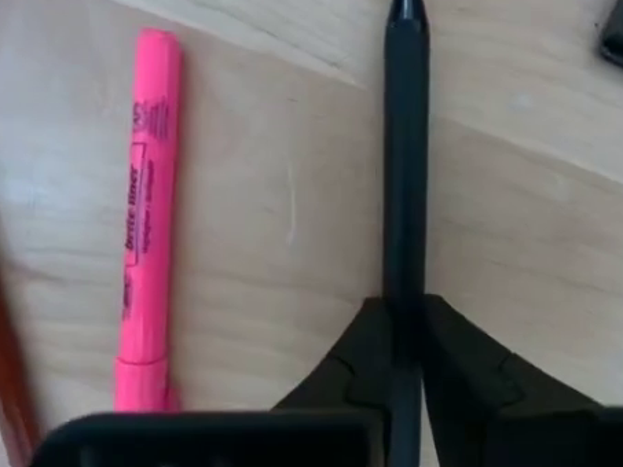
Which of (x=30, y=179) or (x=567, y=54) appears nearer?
(x=567, y=54)

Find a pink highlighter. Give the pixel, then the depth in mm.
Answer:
(146, 216), 100 mm

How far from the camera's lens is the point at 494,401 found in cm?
5.8

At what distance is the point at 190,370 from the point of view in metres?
0.113

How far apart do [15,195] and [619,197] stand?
143 mm

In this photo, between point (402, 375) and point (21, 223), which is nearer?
point (402, 375)

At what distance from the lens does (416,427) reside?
0.323 ft

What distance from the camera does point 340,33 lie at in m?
0.099

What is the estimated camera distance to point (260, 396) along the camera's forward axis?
11.2 cm

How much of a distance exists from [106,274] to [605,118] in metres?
0.122

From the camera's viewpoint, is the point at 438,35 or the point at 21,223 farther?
the point at 21,223

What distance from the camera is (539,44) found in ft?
0.308

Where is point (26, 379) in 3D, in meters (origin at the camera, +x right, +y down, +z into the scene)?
(-0.074, 0.038, 0.124)

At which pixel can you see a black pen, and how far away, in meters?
(403, 162), 0.093 meters

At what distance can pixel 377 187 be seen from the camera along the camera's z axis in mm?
102

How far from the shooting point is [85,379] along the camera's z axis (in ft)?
0.398

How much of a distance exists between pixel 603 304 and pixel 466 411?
2.38 inches

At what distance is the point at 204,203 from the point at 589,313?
0.097 m

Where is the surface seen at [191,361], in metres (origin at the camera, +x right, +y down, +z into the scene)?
(-0.029, 0.031, 0.112)
